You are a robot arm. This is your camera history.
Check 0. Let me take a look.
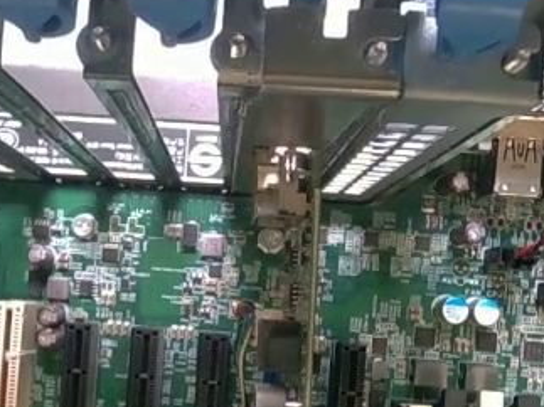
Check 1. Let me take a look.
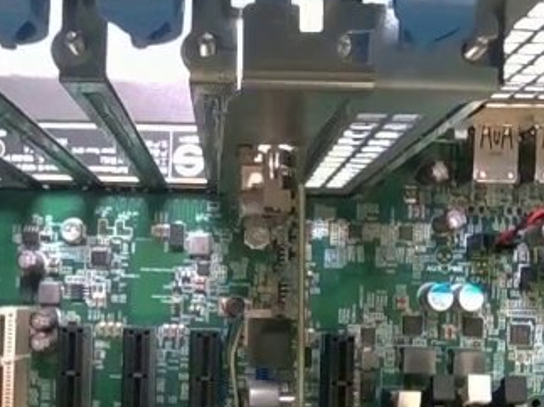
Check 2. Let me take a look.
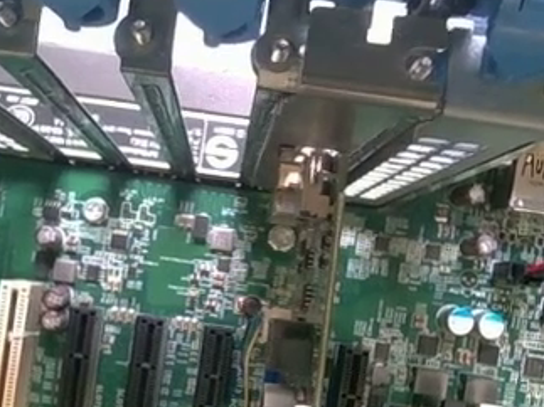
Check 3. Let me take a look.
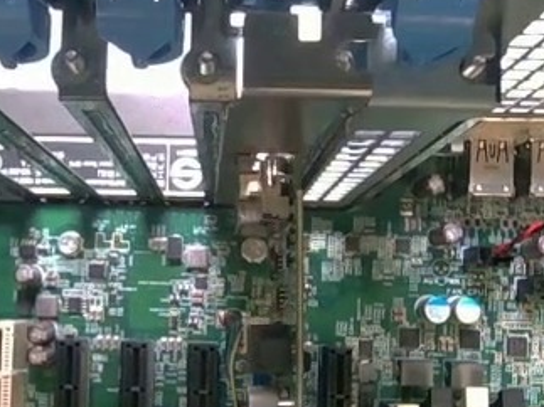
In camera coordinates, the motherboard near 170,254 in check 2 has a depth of 20.5 cm.
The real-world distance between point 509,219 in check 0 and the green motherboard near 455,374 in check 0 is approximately 5.1 cm.
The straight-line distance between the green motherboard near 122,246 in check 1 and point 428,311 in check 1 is 9.9 cm.
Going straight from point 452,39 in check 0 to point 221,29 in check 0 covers 3.3 cm.
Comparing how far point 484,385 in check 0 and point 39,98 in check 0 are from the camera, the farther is point 484,385 in check 0.
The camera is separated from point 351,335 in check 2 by 20.6 cm.
